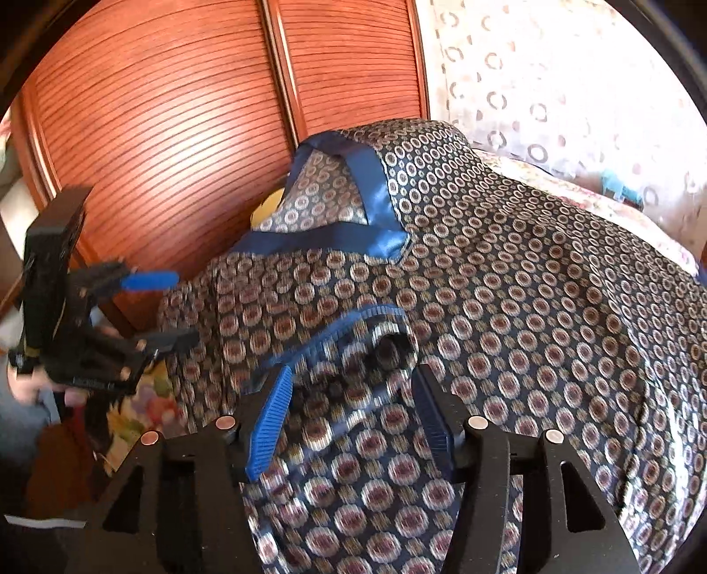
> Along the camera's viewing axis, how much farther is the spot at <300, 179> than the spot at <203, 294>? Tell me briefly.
The gap is 0.053m.
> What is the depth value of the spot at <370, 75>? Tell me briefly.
Around 0.716m.
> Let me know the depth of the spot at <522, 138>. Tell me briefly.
It's roughly 1.368m from the lens.
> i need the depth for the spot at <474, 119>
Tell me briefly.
Around 1.530m.
